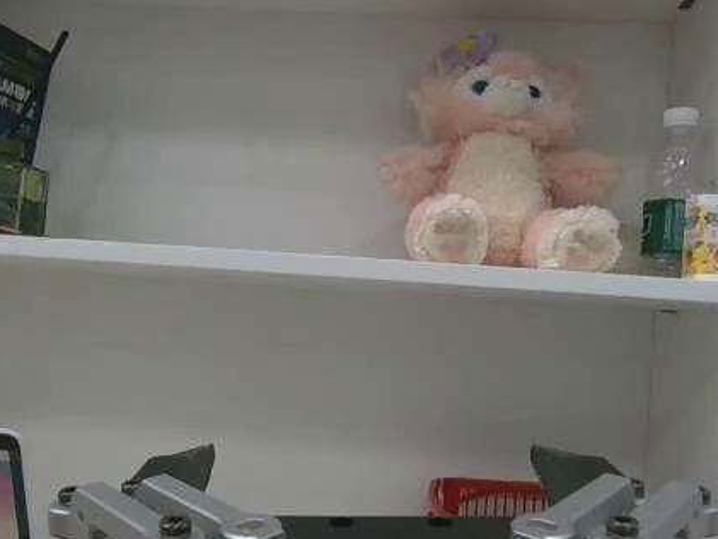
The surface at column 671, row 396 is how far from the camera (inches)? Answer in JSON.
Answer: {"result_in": 28.7}
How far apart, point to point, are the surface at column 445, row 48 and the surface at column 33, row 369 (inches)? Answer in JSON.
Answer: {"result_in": 24.9}
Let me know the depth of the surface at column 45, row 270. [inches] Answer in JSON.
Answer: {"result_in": 32.5}
